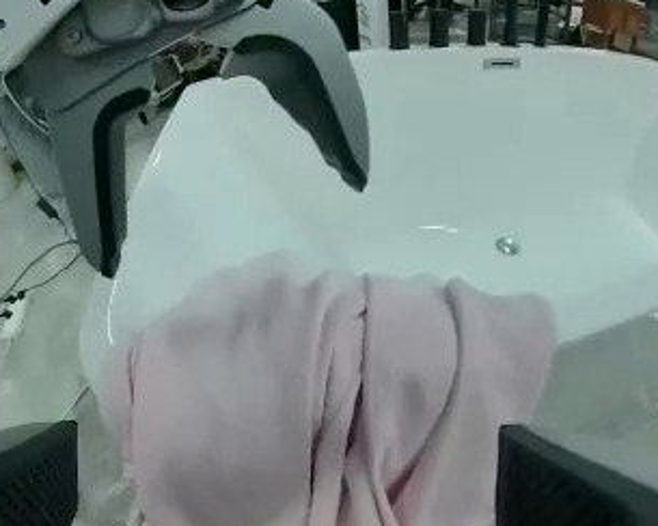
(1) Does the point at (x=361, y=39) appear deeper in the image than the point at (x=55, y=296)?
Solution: yes
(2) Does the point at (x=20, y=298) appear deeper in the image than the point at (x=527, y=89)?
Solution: yes
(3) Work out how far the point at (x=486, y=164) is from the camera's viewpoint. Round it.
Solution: 86 centimetres
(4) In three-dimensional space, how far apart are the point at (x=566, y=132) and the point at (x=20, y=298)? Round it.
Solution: 191 centimetres
